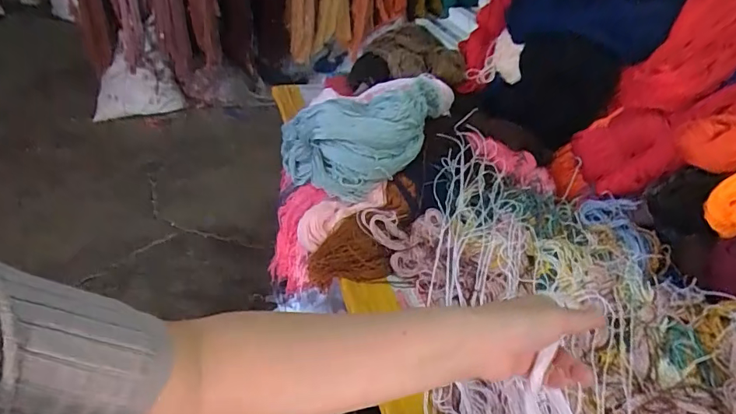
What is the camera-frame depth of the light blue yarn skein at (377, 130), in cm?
73.3
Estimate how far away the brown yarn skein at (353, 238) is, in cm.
67.7
